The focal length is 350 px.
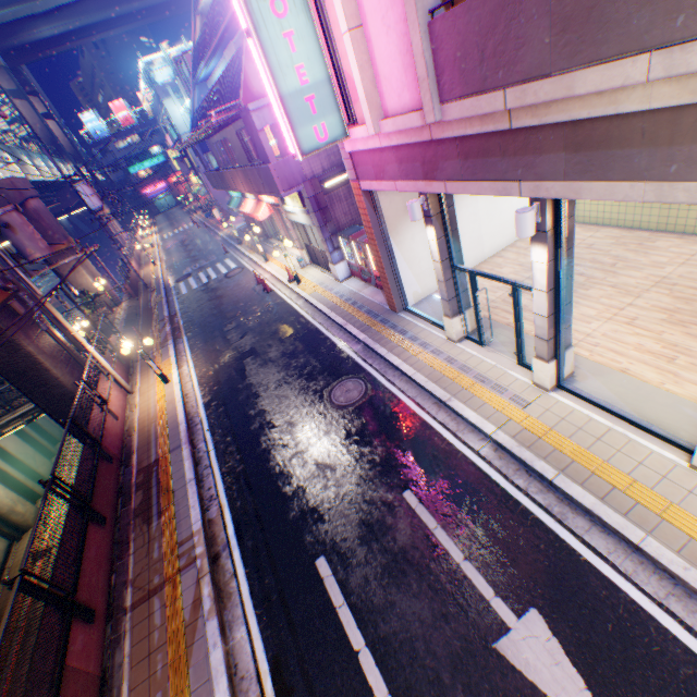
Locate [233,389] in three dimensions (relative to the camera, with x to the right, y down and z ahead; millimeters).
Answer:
(-4077, 1449, 12367)

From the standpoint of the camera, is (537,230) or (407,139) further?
(407,139)

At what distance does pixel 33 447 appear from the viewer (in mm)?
22422

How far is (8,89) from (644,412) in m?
64.0

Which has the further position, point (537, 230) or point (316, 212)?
point (316, 212)

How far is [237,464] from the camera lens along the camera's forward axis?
941 centimetres

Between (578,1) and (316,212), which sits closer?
(578,1)

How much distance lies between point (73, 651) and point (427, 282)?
1235cm

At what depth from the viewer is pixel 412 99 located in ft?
21.3

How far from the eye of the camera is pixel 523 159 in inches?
209

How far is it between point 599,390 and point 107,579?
11218 mm

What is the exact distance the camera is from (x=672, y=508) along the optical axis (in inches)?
210

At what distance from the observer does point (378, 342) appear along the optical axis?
11.3 meters

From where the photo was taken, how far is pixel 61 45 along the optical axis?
47625 mm

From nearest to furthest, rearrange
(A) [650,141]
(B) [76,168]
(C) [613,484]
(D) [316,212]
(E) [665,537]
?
(A) [650,141] < (E) [665,537] < (C) [613,484] < (D) [316,212] < (B) [76,168]

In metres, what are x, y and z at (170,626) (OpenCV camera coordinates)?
(-3.29, 5.14, 6.44)

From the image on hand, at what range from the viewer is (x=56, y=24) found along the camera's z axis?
4234 centimetres

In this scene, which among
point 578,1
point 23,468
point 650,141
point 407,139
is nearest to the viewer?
point 578,1

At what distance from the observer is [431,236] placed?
832 centimetres

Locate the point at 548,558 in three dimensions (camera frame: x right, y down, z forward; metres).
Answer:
(3.17, 3.33, 5.53)

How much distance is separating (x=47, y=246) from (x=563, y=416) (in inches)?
600

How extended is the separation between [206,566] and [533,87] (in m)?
9.79

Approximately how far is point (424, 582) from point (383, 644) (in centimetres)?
107
